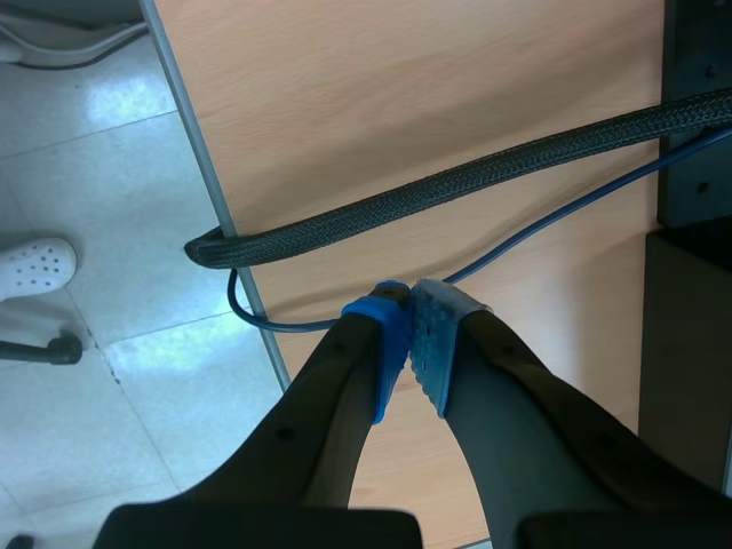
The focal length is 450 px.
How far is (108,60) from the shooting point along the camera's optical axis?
34.12 inches

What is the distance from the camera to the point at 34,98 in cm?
88.6

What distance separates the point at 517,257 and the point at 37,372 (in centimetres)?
130.0

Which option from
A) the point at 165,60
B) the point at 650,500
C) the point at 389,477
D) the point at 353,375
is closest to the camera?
the point at 650,500

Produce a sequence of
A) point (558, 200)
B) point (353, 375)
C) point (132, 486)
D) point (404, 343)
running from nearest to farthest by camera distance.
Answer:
point (353, 375)
point (404, 343)
point (558, 200)
point (132, 486)

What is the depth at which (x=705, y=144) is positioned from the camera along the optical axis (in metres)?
0.233

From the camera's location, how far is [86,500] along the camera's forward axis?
132.0cm

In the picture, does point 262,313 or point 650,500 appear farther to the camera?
point 262,313

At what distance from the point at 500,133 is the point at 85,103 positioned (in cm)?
96.2

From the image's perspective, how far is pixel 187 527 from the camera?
0.045m

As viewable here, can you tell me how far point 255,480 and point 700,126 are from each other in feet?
0.777

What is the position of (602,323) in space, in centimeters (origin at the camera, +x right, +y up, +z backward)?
(14.8, -2.5, -28.5)

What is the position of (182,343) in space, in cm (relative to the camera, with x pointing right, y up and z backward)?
(-47.2, -15.2, -112.8)

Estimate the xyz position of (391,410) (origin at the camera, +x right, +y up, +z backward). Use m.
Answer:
(0.015, -0.085, -0.301)

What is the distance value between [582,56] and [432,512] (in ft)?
1.054

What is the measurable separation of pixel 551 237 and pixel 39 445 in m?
1.484

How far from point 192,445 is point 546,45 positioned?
1.328 m

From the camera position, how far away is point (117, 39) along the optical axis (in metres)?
0.846

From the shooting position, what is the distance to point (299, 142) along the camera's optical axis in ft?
0.754

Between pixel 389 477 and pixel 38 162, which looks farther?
pixel 38 162

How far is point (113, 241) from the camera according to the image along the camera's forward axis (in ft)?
3.319

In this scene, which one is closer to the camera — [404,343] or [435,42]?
[404,343]

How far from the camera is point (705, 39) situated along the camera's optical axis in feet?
0.717
